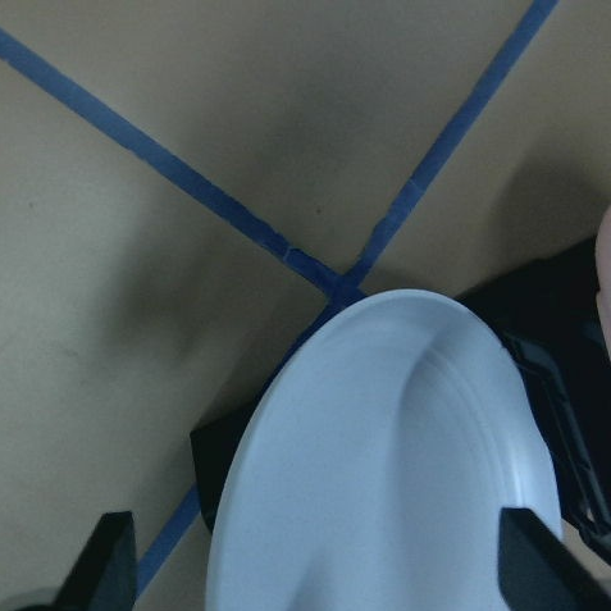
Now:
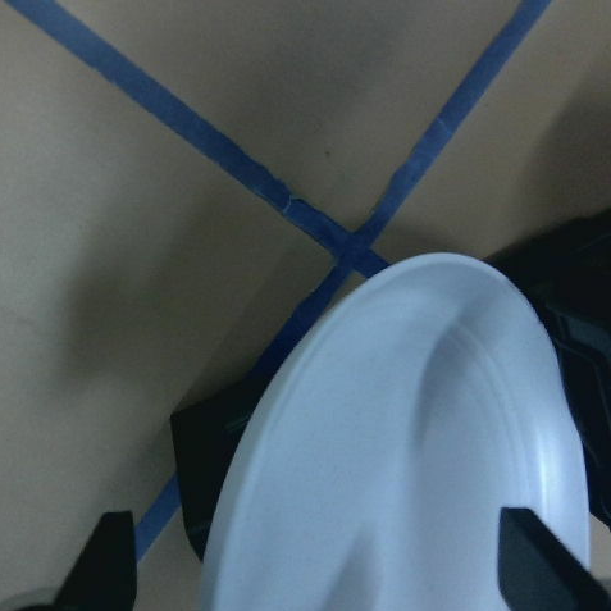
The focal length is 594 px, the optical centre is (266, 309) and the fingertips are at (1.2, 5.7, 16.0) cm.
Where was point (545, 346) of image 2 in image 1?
[511, 369]
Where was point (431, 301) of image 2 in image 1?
[405, 330]
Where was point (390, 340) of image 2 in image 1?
[369, 361]
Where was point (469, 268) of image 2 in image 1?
[430, 302]
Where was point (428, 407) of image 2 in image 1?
[408, 421]
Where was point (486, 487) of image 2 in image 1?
[465, 494]
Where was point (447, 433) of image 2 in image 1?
[425, 444]
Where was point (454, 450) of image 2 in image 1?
[432, 459]
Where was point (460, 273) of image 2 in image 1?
[423, 306]
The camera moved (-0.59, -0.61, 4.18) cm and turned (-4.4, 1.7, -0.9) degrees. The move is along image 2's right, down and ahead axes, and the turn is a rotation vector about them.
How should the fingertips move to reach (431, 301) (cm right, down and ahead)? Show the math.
Match in image 1: (405, 330)
Lens distortion: small
Corrected for the turn = (405, 330) rotated by (4.4, -1.7, 0.9) degrees = (387, 286)
Parallax in x = 387 - 431 = -44 px
Pixels from centre = 387 - 266 = 121 px
Depth = (focal length × move right - pixels from centre × move ahead) / parallax = (594 × (-0.59) - 121 × 4.18) / (-44) = (-350.46 - 505.78) / (-44) = -856.24 / (-44) = 19.5 cm
Right of the camera = (x - centre x) × depth / focal length = (431 - 266) × 19.5 / 594 = 5.4 cm
Down from the camera = (y - centre y) × depth / focal length = (301 - 309) × 19.5 / 594 = -0.3 cm
From the fingertips = (right, down, depth) - fingertips = (5.4, -0.3, 19.5) - (1.2, 5.7, 16.0) = (4.2, -6.0, 3.5) cm
Is that point where the fingertips would close? no
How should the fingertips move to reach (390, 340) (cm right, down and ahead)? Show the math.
Match in image 1: (369, 361)
Lens distortion: small
Corrected for the turn = (369, 361) rotated by (4.4, -1.7, 0.9) degrees = (350, 317)
Parallax in x = 350 - 390 = -40 px
Pixels from centre = 350 - 266 = 84 px
Depth = (focal length × move right - pixels from centre × move ahead) / parallax = (594 × (-0.59) - 84 × 4.18) / (-40) = (-350.46 - 351.12) / (-40) = -701.58 / (-40) = 17.5 cm
Right of the camera = (x - centre x) × depth / focal length = (390 - 266) × 17.5 / 594 = 3.7 cm
Down from the camera = (y - centre y) × depth / focal length = (340 - 309) × 17.5 / 594 = 0.9 cm
From the fingertips = (right, down, depth) - fingertips = (3.7, 0.9, 17.5) - (1.2, 5.7, 16.0) = (2.5, -4.8, 1.5) cm
Is that point where the fingertips would close? no
